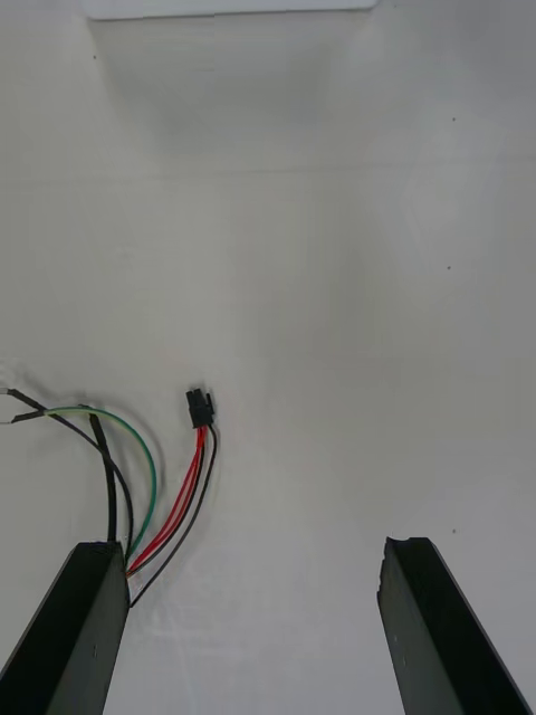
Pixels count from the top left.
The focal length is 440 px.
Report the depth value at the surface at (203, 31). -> 33.6 centimetres
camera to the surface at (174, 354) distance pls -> 29.5 centimetres
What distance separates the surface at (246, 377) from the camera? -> 29.5 centimetres
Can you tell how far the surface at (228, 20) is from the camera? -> 33.9 centimetres
